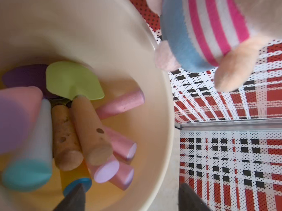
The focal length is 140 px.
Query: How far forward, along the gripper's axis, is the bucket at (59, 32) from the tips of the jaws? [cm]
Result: 9.9 cm.
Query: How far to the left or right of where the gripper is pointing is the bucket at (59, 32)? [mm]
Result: I'd say 73 mm to the left.
